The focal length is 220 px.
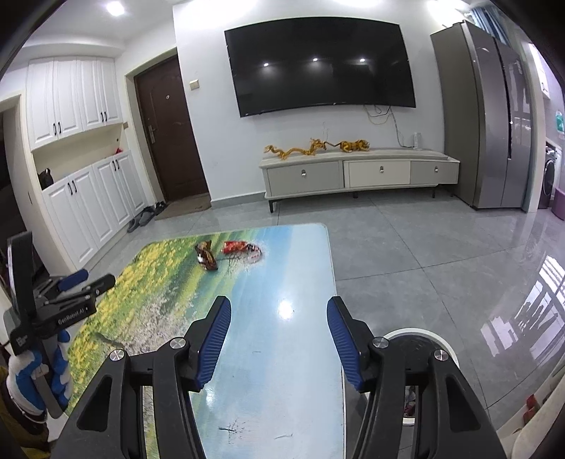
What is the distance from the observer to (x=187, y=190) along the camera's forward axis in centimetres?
261.3

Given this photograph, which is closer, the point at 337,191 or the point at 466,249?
the point at 466,249

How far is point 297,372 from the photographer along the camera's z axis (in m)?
0.24

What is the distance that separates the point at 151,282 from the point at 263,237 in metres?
0.30

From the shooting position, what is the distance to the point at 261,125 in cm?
164.4

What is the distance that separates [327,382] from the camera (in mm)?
224

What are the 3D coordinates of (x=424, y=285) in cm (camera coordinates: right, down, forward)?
(70.3, 19.2, 86.8)

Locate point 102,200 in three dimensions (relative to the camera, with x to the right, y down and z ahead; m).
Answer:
(-1.862, -0.477, 1.697)

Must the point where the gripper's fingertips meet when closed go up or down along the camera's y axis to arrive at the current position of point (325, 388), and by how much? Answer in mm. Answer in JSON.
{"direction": "down", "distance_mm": 135}

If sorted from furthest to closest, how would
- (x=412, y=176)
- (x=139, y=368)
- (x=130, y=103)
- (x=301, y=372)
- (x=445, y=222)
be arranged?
(x=130, y=103) → (x=412, y=176) → (x=445, y=222) → (x=301, y=372) → (x=139, y=368)

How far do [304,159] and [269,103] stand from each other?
1.858ft

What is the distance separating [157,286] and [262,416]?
371 mm

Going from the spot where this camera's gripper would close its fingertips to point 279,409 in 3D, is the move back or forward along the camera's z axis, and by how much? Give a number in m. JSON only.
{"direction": "forward", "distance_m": 0.074}

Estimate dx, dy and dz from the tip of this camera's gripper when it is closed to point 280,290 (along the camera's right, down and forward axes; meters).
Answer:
(0.003, 0.042, 0.246)

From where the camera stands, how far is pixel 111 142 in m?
1.89

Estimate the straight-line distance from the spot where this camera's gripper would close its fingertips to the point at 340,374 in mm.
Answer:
175

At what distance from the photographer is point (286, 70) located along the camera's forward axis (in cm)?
131.0

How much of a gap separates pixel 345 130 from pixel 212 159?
1224 mm

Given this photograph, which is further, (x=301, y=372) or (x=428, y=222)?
(x=428, y=222)

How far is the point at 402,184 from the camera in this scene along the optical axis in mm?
1579

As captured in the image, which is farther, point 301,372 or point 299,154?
point 299,154

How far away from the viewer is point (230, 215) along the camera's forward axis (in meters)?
1.90

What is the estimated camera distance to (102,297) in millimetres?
434

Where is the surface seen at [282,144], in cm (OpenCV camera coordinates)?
(3.0, -87.2, 173.9)

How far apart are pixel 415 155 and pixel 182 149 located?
2534mm

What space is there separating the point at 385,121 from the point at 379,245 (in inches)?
47.69

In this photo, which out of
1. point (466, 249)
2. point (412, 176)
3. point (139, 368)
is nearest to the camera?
point (139, 368)
